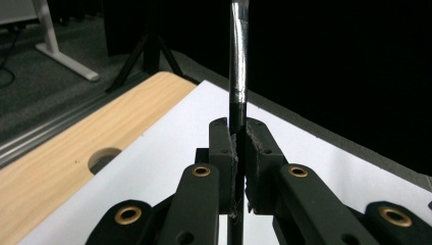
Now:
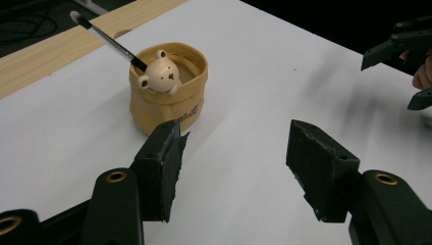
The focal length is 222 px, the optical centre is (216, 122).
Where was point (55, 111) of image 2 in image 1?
out of view
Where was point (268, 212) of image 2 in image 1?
out of view
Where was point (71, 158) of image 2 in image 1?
out of view
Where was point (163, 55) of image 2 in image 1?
out of view
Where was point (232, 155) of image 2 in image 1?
out of view
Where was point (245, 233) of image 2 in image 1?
out of view
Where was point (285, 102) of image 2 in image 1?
out of view
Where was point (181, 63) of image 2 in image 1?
out of view
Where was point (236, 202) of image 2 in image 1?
out of view
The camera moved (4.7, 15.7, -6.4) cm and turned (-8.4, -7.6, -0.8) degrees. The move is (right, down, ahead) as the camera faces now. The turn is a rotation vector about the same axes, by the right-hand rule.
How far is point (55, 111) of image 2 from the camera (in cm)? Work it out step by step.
Same point in image 1: out of view, so can't triangulate
Estimated depth: about 25.3 cm
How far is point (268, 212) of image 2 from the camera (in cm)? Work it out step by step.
Same point in image 1: out of view, so can't triangulate
Estimated depth: about 22.6 cm
